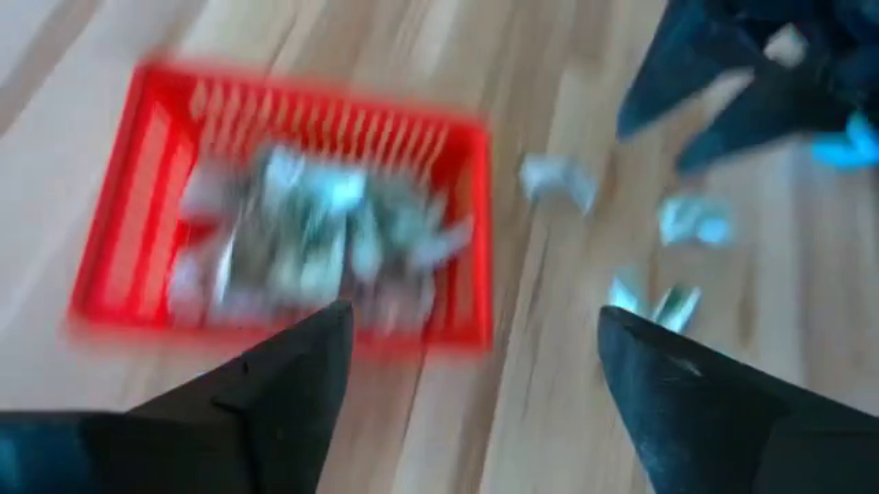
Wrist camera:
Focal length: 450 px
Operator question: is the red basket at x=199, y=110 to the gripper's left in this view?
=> Yes.
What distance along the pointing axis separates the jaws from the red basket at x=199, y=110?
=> 109 mm.
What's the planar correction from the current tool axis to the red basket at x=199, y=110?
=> 118 mm left, 48 mm up.
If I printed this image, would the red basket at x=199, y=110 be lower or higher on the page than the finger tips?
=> Higher.
